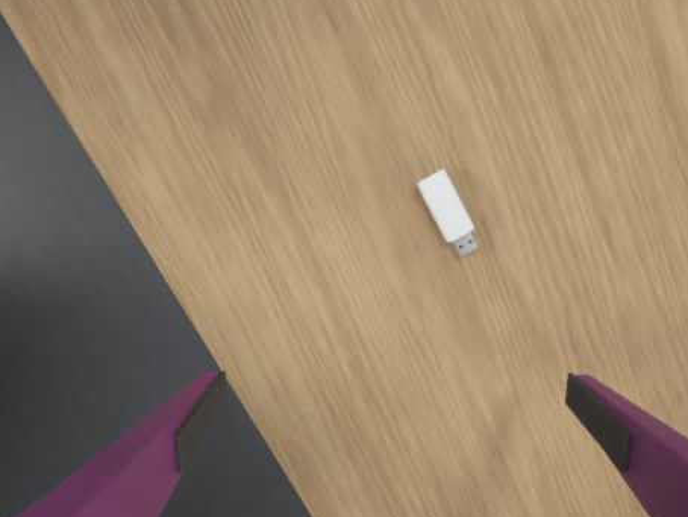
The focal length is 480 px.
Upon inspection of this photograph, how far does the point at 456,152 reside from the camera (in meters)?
0.167

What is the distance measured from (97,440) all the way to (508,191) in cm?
18.2

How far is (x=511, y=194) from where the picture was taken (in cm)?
16.8

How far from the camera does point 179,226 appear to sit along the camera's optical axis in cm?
17.8

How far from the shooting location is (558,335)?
0.177m

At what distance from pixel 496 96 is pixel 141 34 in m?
0.122

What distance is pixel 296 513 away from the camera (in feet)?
0.642

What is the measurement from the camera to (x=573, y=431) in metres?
0.183

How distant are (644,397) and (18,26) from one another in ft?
0.857

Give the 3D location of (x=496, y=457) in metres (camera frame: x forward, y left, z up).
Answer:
(0.187, -0.062, -0.079)

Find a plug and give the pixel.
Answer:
[449, 211]

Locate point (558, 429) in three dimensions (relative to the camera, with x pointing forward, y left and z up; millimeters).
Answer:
(183, -86, -68)

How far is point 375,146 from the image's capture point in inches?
6.62

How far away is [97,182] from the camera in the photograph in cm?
17.6
